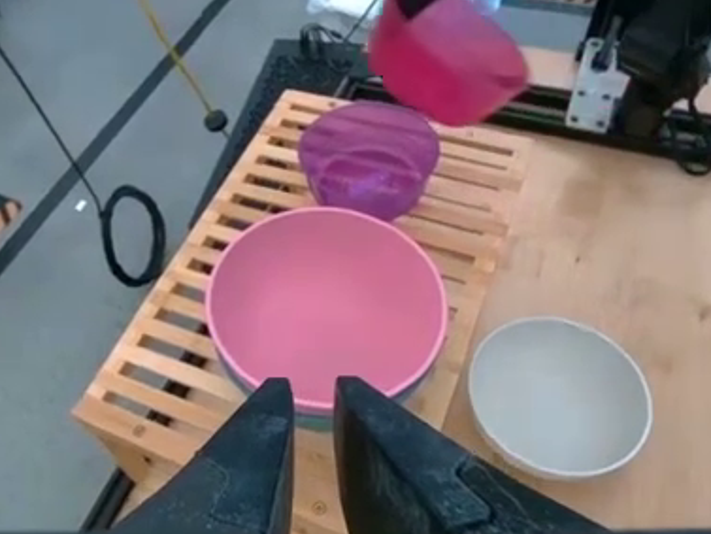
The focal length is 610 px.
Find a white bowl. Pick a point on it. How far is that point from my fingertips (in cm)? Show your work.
Where the fingertips would meet: pixel (323, 407), depth ≈ 11.0 cm
White bowl: pixel (557, 385), depth ≈ 57.8 cm
Ahead = object depth − fingertip depth = 57.8 − 11.0 = 46.8 cm
Right of the fingertips ≈ 26.6 cm
Down from the fingertips ≈ 6.2 cm
Straight-line distance = √(ahead² + right² + down²) = √(46.8² + 26.6² + 6.2²) = 54.2 cm
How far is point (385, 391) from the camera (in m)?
0.35
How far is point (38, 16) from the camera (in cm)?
275.8
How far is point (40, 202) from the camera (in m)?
2.08
